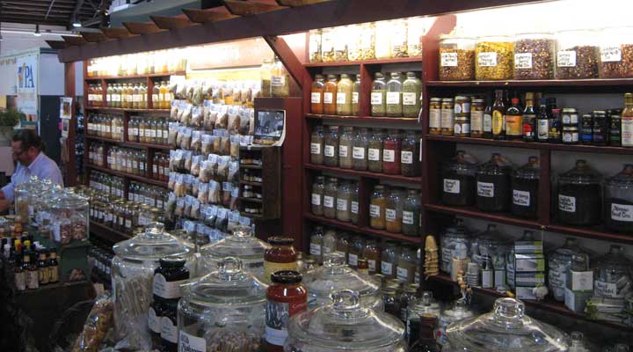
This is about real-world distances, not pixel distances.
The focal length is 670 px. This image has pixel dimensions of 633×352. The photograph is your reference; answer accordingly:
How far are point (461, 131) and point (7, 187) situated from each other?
4.08m

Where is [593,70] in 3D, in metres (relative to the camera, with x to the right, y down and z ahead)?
(1.36, -0.51, 3.27)

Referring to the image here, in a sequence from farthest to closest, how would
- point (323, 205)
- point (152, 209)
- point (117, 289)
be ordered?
point (152, 209), point (323, 205), point (117, 289)

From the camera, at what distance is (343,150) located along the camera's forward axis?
4.73 m

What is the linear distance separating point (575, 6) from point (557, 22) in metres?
0.12

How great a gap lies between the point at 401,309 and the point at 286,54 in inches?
110

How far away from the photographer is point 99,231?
753 centimetres

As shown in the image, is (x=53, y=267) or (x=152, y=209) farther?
(x=152, y=209)

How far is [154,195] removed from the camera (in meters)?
7.21

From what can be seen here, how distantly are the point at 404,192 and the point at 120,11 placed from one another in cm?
650

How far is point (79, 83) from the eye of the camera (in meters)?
10.8

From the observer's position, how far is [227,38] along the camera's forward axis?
5184mm

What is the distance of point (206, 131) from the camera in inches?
232

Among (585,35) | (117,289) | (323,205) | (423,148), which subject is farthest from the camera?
(323,205)

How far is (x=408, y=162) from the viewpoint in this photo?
426 cm

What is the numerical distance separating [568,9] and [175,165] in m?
3.88

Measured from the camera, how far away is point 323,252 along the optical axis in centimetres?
490

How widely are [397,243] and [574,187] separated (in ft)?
4.58

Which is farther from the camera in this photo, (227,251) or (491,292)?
(491,292)

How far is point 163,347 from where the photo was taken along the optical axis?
1.96 meters

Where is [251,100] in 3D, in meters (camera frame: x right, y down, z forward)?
(-0.52, -0.60, 5.35)

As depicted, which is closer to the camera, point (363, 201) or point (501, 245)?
point (501, 245)

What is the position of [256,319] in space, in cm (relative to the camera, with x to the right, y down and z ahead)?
(-16, 38, 177)
